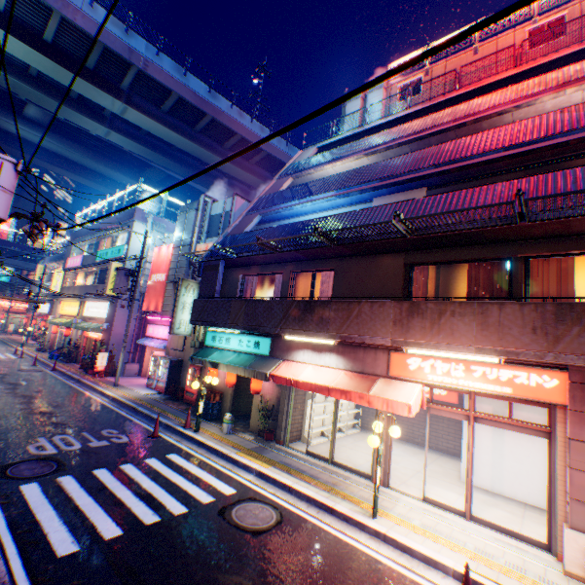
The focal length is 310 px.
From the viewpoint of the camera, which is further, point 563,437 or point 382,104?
point 382,104

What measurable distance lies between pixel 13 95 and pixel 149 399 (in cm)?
3829

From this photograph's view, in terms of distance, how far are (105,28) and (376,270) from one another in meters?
29.1

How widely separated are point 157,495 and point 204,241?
15.3 meters

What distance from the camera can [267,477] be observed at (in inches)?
361

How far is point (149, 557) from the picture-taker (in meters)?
5.53

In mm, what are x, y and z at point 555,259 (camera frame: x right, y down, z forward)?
(6703, -843, 8018)

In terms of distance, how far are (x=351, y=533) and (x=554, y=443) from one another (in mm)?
5116

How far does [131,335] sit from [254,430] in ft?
49.7

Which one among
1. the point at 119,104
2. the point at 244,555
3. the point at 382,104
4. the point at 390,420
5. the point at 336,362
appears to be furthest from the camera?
the point at 119,104

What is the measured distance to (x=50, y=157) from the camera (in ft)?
142

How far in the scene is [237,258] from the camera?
13.8 meters

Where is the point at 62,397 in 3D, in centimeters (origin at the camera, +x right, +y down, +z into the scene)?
(-1159, 530, 1554)

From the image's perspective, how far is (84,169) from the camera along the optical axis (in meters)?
46.4

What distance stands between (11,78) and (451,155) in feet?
118

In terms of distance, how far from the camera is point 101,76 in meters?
26.8

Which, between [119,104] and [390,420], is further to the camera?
[119,104]

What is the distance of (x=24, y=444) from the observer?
955 cm

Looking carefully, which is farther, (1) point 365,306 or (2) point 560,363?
(1) point 365,306

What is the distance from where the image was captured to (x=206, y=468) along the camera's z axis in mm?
9480

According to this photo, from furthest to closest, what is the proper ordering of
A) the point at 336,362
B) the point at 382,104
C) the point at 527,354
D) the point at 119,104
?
the point at 119,104 → the point at 382,104 → the point at 336,362 → the point at 527,354

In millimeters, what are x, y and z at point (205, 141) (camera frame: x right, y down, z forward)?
(-9324, -16204, 33627)

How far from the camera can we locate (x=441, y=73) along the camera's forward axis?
17.0 m
